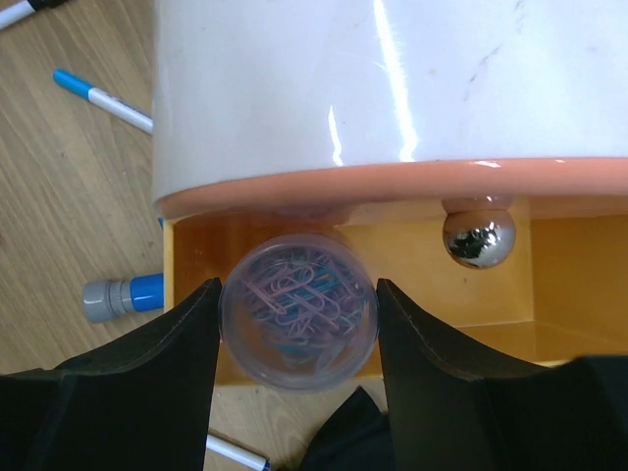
From where the camera stands, is the shiny knob @ [478, 235] or the spot at [60, 301] closer?
a) the spot at [60, 301]
b) the shiny knob @ [478, 235]
b
Compared with the spot at [502, 268], is the spot at [208, 43] closer to the camera?
a) Yes
b) No
a
What depth does the camera see the spot at [70, 192] at?
a) 878 millimetres
b) 306 millimetres
c) 518 millimetres
b
Which is at a greater distance from the camera, the spot at [192, 412] or the spot at [40, 189]?
a) the spot at [40, 189]
b) the spot at [192, 412]
a
i need the depth for the spot at [528, 302]
a) 122 millimetres
b) 249 millimetres
c) 508 millimetres
b
